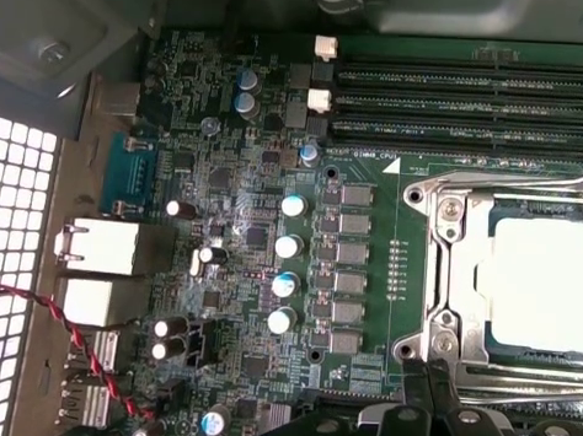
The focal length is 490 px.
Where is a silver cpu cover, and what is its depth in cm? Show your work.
Position in the image: (549, 306)
Opposite edges: (545, 400), (551, 179)
Size in pixels = √((551 - 545)² + (400 - 179)²) = 221 px
Actual size ≈ 7.6 cm
Distance from the camera = focal length × actual size / size in pixels = 490 × 7.6 / 221 = 16.9 cm
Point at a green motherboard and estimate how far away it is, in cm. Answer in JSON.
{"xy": [237, 168], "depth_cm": 19.0}
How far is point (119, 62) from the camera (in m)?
0.185
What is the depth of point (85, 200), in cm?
17.1
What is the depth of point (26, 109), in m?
0.144
